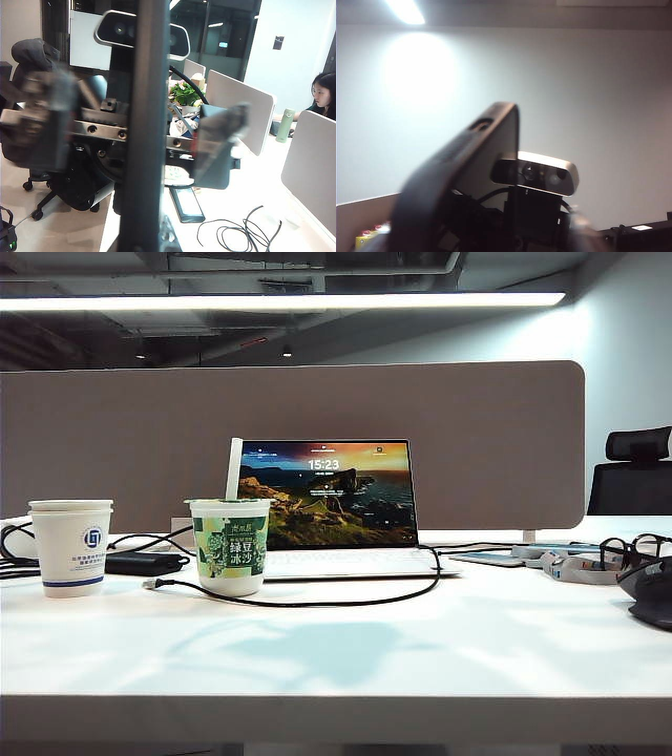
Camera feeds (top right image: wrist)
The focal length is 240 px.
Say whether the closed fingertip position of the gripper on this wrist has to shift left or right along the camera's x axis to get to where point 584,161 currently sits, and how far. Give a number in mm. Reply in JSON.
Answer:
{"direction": "right", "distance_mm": 582}

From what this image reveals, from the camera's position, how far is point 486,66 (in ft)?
6.598

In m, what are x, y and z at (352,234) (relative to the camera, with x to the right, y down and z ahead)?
(-0.567, 0.393, 0.862)

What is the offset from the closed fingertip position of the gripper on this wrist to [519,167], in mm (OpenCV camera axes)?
(18, -4, 103)

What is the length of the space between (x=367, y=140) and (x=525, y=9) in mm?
1762

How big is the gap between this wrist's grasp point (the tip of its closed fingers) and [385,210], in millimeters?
1144

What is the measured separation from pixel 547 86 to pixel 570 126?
1.218ft

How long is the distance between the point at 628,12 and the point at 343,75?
2.522 metres

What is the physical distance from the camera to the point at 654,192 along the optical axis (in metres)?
1.745

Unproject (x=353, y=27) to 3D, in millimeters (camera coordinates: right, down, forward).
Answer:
(-1411, -900, 2165)

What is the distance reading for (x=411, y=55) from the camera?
6.832 feet

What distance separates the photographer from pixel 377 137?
200.4 centimetres

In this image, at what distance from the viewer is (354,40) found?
2.140 metres

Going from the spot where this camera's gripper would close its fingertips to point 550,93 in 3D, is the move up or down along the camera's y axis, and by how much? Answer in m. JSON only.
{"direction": "up", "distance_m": 0.306}

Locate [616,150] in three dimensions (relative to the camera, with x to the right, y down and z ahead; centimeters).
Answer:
(81.1, 18.0, 180.4)

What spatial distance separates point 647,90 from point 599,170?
74.3 cm

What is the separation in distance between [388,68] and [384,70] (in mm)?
37

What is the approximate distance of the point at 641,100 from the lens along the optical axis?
1.865m

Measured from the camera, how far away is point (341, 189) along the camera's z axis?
1.997 metres

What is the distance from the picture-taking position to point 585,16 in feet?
6.779

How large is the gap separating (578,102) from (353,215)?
1.599 metres

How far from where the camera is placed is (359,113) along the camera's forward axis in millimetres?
2033
